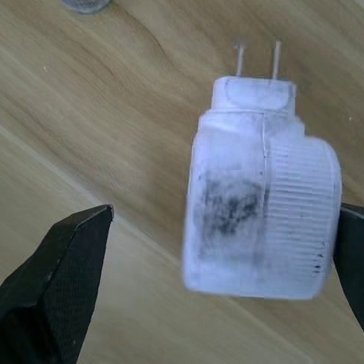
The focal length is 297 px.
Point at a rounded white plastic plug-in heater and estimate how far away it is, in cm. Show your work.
Pixel: (255, 220)
Opposite edges: (191, 163), (340, 175)
Size in the image = √((340 − 191)² + (175 − 163)²) = 149 px
Real size ≈ 4.6 cm
Distance from the camera = focal length × real size / size in the image = 297 × 4.6 / 149 = 9.2 cm
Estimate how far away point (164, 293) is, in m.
0.148
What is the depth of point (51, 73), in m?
0.132
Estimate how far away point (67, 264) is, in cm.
6.7
